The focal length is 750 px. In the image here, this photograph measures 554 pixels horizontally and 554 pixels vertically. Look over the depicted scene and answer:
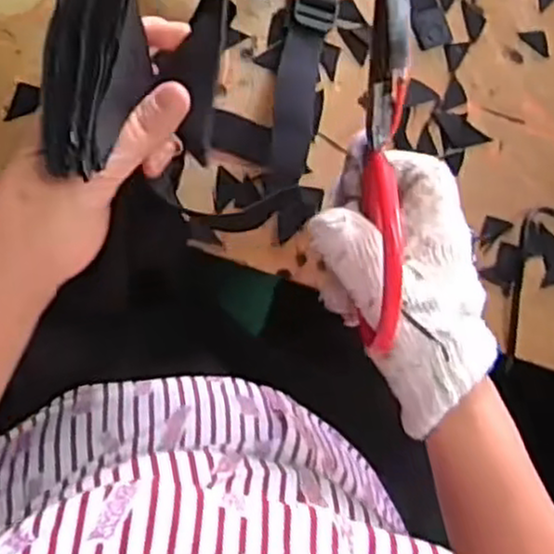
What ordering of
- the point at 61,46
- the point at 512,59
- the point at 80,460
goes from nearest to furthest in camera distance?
the point at 61,46, the point at 80,460, the point at 512,59

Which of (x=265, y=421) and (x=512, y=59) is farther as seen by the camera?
(x=512, y=59)

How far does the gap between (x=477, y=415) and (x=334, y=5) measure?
0.274 m

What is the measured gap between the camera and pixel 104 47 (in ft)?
1.027

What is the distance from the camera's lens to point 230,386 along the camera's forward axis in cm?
49.3

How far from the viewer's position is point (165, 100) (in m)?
0.339

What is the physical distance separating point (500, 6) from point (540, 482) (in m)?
0.327

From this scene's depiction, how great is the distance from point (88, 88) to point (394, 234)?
15.2 cm

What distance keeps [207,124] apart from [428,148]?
160mm

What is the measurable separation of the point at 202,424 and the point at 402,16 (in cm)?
25.6

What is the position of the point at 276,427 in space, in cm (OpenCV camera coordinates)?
(0.0, 8.6, 46.1)

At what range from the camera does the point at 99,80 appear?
1.035ft

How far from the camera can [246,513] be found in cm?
32.7

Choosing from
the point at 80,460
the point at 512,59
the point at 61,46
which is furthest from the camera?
the point at 512,59

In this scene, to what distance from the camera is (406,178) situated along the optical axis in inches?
15.34

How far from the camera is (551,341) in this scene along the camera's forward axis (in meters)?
0.549

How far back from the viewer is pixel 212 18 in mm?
440

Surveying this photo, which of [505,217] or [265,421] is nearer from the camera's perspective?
[265,421]

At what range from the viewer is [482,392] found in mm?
400

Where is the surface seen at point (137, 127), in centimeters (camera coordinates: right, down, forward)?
(-6.5, -7.0, 34.1)

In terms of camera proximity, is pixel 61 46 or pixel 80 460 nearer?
pixel 61 46

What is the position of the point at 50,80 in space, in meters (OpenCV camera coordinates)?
(-0.100, -0.087, 0.321)

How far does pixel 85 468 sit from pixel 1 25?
26.4 centimetres
